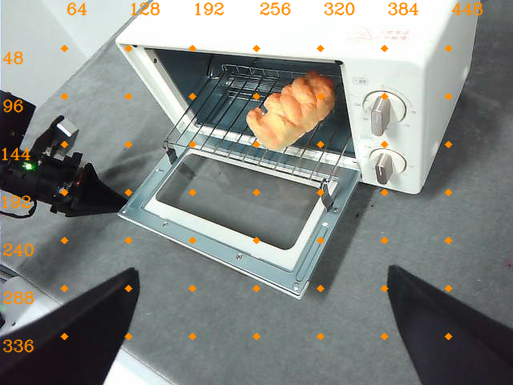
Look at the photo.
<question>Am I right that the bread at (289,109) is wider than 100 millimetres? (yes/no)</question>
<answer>no</answer>
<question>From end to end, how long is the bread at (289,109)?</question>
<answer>Maybe 105 millimetres.</answer>
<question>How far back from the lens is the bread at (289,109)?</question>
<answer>Approximately 396 millimetres.</answer>
